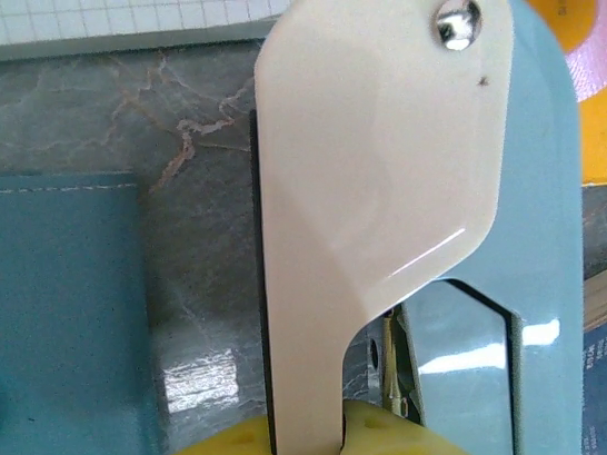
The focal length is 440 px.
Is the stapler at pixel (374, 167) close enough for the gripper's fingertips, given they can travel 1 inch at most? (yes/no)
No.
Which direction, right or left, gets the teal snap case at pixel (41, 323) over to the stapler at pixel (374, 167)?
Right.
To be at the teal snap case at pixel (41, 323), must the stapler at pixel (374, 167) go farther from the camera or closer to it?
Farther.
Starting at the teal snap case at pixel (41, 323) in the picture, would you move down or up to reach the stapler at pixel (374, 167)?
Up.
